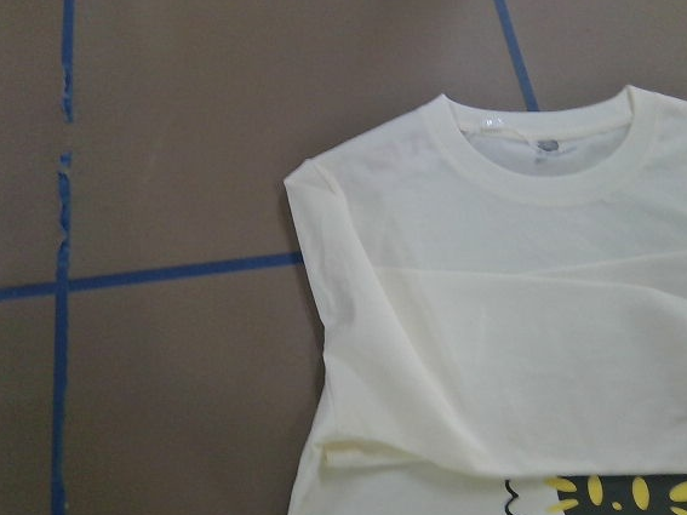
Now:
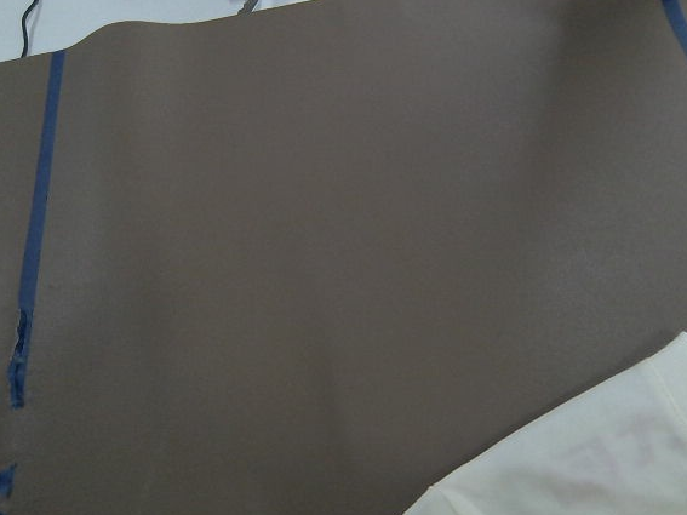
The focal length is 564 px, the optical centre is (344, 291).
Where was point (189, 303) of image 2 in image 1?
[172, 71]
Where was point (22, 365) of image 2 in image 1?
[69, 101]
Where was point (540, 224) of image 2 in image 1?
[379, 40]
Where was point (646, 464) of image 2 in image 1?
[414, 155]
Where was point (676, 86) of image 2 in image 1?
out of view
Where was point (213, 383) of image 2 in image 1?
[188, 113]
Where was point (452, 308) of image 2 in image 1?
[325, 80]
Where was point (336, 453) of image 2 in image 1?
[257, 148]
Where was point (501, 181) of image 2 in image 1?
[360, 14]
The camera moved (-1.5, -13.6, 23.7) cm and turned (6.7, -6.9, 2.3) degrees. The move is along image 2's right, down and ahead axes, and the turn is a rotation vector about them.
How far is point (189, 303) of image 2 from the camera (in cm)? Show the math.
Match in image 1: (172, 71)
Lens distortion: small
Without the rotation = (172, 71) rotated by (-6.7, 6.9, -2.3) degrees = (242, 154)
Parallax in y = 154 - 303 = -149 px
Pixels from centre = 154 - 291 = -137 px
Depth = (focal length * move down - pixels from centre * move ahead) / parallax = (564 * (-13.6) - (-137) * 23.7) / (-149) = (-7670.4 - (-3246.9)) / (-149) = -4423.5 / (-149) = 29.7 cm
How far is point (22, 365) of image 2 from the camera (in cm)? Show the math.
Match in image 1: (69, 101)
Lens distortion: small
Without the rotation = (69, 101) rotated by (-6.7, 6.9, -2.3) degrees = (150, 188)
Parallax in y = 188 - 365 = -177 px
Pixels from centre = 188 - 291 = -103 px
Depth = (focal length * move down - pixels from centre * move ahead) / parallax = (564 * (-13.6) - (-103) * 23.7) / (-177) = (-7670.4 - (-2441.1)) / (-177) = -5229.3 / (-177) = 29.5 cm
